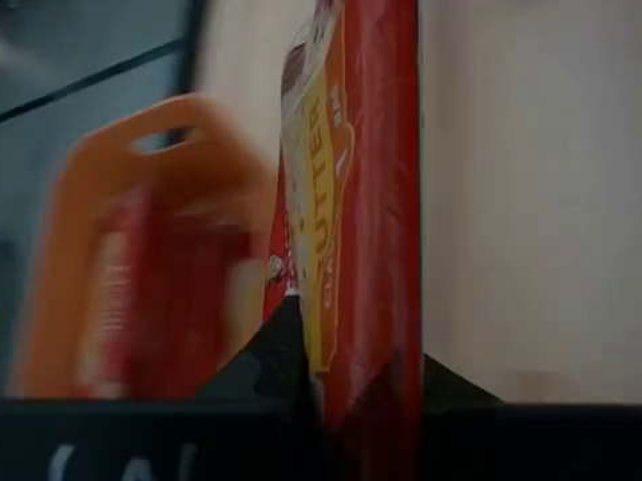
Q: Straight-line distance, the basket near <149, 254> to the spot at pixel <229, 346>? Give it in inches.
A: 3.6 inches
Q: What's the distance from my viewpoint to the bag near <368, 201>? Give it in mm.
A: 59 millimeters
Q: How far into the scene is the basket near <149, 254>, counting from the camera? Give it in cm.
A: 28.9 centimeters
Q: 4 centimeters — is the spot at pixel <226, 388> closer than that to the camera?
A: No
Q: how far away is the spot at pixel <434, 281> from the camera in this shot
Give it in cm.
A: 28.9 centimeters
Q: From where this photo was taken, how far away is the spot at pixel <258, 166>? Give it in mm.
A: 293 millimeters
